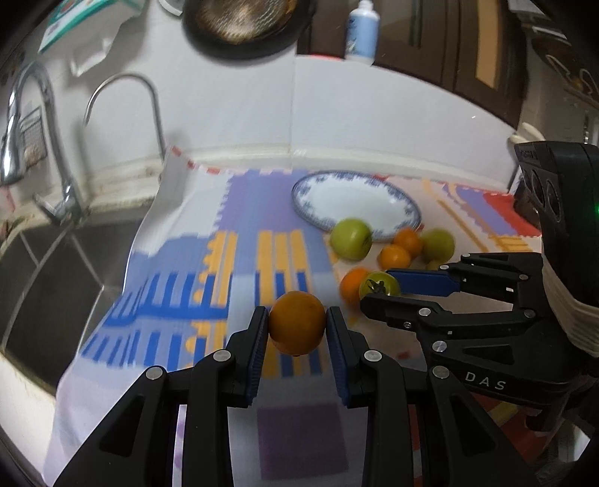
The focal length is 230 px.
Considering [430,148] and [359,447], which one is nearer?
[359,447]

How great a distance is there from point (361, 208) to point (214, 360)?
0.337 meters

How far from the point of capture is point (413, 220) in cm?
32.9

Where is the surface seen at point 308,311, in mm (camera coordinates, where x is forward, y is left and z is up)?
(110, -6, -28)

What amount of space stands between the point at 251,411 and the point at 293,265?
162 millimetres

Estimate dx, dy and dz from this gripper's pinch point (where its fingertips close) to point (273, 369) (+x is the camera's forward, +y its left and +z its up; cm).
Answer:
(3.9, 1.9, -5.9)

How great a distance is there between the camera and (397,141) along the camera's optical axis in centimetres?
42.2

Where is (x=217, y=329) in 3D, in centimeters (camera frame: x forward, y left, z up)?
(19.3, 7.2, -6.8)

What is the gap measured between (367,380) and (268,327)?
5.8 centimetres

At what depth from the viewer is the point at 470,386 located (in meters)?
0.062

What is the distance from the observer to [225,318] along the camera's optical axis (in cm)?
20.2

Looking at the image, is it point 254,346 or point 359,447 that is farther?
point 359,447

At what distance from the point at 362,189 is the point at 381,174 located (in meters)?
0.093

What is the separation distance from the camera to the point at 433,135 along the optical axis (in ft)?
1.341

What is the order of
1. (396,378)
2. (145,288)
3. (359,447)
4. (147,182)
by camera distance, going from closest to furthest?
(396,378) → (359,447) → (145,288) → (147,182)

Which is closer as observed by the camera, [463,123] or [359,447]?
[359,447]

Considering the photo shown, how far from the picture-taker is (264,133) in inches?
15.68

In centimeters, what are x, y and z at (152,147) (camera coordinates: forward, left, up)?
(37.3, 30.0, 22.4)

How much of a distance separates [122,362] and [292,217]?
0.284m

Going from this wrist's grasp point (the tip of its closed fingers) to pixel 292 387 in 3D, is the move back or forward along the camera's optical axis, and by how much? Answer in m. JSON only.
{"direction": "forward", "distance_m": 0.028}

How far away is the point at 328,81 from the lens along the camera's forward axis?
0.333 metres

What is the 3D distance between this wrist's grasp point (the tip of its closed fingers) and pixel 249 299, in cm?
10.3

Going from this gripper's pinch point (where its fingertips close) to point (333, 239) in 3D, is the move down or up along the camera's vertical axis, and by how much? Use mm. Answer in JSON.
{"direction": "up", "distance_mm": 52}

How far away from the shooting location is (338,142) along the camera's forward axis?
1.385ft

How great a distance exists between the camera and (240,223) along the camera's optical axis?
31.6 centimetres

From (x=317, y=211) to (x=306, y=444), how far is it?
29.0 centimetres

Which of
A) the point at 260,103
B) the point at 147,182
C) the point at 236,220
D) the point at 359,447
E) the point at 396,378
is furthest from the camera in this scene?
the point at 147,182
